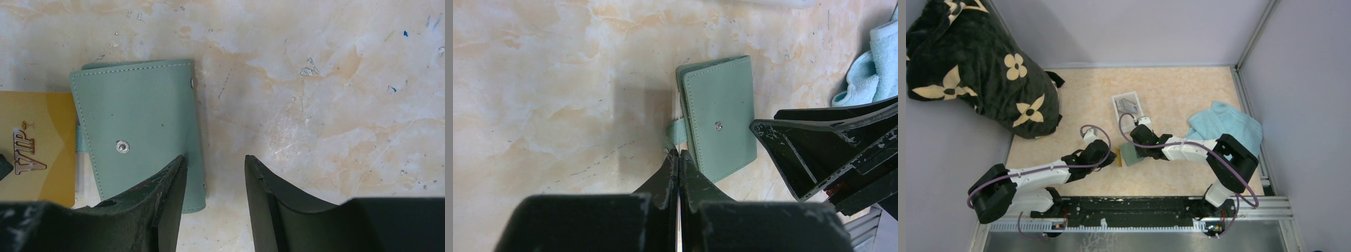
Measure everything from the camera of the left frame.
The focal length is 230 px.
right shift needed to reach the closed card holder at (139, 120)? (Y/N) N
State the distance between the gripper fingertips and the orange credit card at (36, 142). 11.2 cm away.
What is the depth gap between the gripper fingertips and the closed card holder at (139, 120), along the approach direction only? 1.7 cm ahead.
